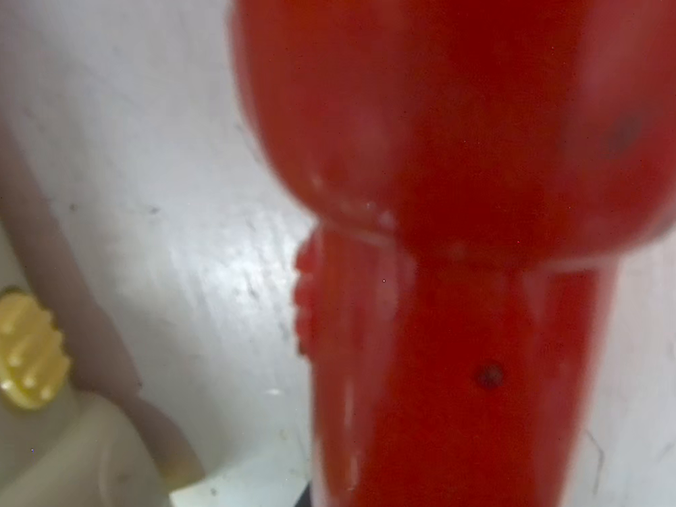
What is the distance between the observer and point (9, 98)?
7.9cm

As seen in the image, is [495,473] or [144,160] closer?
[495,473]

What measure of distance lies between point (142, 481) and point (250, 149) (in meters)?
0.057

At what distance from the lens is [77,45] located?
74 millimetres

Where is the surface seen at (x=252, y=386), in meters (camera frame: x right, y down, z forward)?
(-0.015, 0.024, 0.094)

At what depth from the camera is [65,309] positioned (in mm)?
94

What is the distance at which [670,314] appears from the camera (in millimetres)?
70

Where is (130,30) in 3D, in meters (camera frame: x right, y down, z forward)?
(-0.029, -0.030, 0.072)

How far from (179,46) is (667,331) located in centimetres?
9.0

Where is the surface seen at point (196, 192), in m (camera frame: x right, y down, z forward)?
(-0.022, -0.009, 0.080)

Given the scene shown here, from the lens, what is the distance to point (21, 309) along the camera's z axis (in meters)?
0.077

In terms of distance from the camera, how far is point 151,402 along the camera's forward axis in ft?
0.330

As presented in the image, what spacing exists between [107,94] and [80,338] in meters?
0.044

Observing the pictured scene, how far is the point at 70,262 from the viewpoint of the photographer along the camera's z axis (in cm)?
9.0

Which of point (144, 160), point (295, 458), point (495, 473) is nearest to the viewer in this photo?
point (495, 473)

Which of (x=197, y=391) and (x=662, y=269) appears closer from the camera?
(x=662, y=269)

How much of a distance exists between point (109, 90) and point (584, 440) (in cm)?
10.1

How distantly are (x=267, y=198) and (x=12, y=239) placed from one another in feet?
0.146

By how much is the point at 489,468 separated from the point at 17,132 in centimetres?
8.4

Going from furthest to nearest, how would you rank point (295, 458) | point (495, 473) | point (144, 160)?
point (295, 458) → point (144, 160) → point (495, 473)

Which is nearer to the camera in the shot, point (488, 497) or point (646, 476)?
point (488, 497)

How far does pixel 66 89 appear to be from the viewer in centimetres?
7.7

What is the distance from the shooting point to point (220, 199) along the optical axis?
3.13 inches
